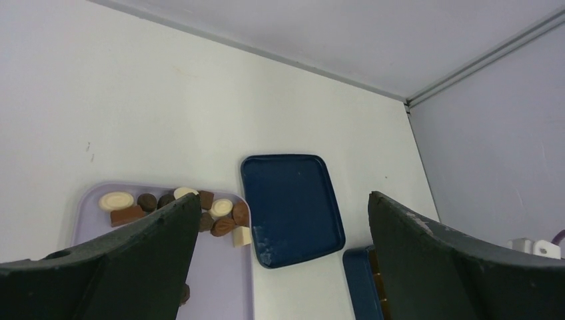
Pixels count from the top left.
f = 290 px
Q: From the wrist camera, does the dark blue lid at pixel [297, 228] show up left or right of the gripper?
A: right
Q: Along the line the hand is pointing, how far ahead of the fingertips does the lilac tray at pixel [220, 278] lie? Roughly is fine.
A: roughly 5 centimeters
Q: Estimate how far the lilac tray sits to the left or right of the gripper tips. Roughly is fine.
A: 9 centimeters left
Q: How far must the jaws travel forward to reach the level of the dark blue lid at pixel [297, 228]? Roughly is fine.
A: roughly 14 centimeters
